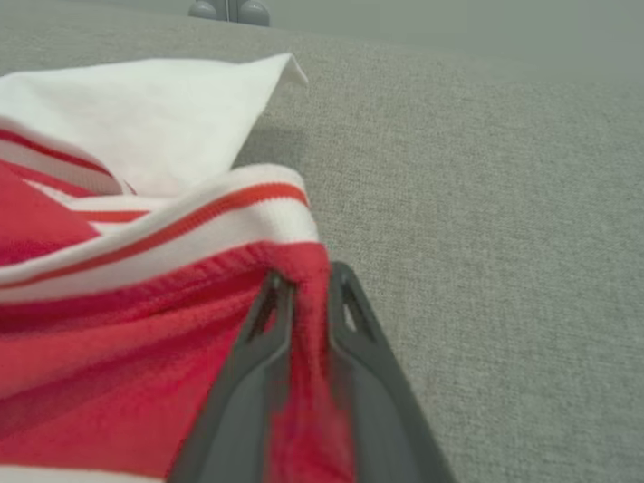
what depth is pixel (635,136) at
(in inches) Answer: About 9.4 inches
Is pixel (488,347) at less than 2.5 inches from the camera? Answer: No
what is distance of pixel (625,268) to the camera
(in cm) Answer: About 17.6 centimeters
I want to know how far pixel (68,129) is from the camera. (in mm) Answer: About 129 millimeters
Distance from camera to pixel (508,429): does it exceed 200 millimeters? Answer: No
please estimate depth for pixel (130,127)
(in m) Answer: About 0.131 meters
